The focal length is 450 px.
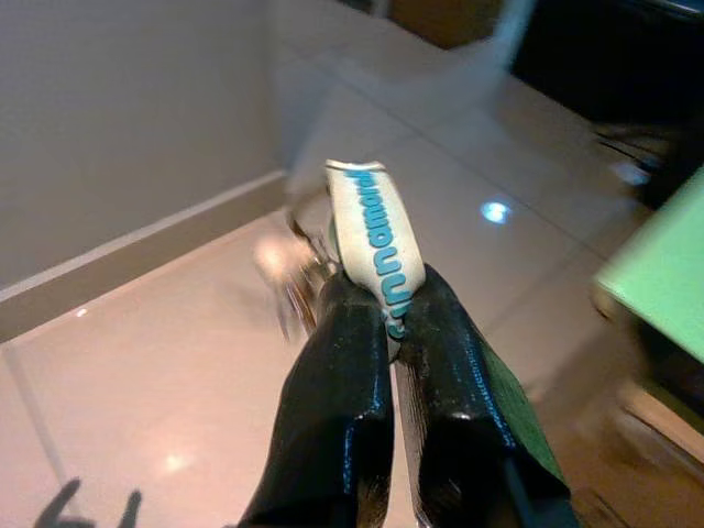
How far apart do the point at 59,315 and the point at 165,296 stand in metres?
0.189

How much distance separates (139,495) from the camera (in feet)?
2.148

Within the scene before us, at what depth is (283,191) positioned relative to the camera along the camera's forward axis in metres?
1.006

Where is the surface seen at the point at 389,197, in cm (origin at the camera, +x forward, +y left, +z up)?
(10.3, -0.9, 1.5)

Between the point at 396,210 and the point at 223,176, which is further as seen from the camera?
the point at 223,176

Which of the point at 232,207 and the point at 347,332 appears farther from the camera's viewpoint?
the point at 232,207

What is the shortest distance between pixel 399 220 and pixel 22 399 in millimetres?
866

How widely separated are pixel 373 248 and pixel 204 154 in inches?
32.48

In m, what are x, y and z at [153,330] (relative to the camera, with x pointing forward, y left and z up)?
(0.813, 0.360, -0.127)

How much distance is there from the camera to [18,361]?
765 mm

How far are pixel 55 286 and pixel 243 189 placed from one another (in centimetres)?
38.8

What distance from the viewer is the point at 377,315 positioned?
78mm

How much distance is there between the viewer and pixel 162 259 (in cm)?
89.9

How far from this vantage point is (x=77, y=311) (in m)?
0.828

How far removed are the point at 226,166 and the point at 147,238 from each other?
0.668ft

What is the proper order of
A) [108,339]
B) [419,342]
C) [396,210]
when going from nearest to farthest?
[419,342] → [396,210] → [108,339]

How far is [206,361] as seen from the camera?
0.784m

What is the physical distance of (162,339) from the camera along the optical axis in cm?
80.4

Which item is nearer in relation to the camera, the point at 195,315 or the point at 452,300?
the point at 452,300

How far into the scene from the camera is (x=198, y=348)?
797mm

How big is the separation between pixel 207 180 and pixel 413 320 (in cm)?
87.2

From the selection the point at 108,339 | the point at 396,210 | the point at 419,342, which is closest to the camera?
the point at 419,342

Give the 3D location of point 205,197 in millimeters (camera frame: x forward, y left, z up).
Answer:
(898, 294, 128)
